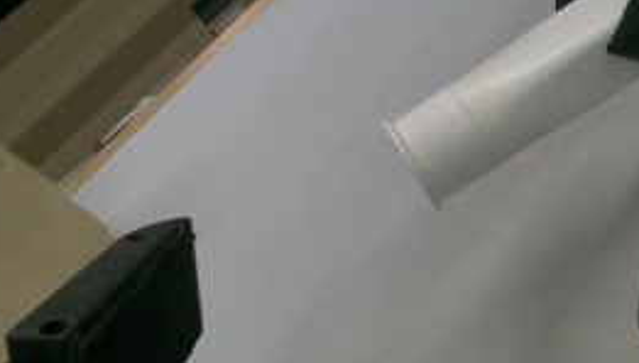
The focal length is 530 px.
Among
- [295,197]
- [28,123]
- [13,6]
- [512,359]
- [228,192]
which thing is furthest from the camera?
[28,123]

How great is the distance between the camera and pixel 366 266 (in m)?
0.200

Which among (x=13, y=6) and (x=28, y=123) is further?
(x=28, y=123)

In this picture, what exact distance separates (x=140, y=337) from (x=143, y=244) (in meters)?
0.016

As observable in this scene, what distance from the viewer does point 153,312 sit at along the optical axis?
0.263ft

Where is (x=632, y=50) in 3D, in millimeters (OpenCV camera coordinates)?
(70, -29, 115)

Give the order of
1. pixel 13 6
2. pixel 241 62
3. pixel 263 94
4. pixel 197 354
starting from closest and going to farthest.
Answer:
pixel 197 354 → pixel 263 94 → pixel 241 62 → pixel 13 6

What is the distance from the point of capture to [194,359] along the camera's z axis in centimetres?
21.8

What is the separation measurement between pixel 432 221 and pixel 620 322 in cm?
7.6

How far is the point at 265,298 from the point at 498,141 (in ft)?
0.418

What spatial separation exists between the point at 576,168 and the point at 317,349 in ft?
0.361

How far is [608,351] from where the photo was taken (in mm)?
131

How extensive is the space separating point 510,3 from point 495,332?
7.06 inches

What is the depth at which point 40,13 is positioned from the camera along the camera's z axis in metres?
1.271

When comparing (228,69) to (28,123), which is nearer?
(228,69)

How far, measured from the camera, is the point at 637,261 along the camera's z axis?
0.143 m

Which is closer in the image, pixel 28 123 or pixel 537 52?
pixel 537 52

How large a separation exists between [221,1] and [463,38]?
1346 mm

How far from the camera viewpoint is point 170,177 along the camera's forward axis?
0.338 m

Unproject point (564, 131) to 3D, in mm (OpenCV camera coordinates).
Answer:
(90, -18, 190)

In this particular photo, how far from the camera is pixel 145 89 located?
144.5 centimetres

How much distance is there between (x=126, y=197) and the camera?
35.4 centimetres

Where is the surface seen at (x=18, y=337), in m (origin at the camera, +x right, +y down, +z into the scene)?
(-0.034, 0.018, 0.062)
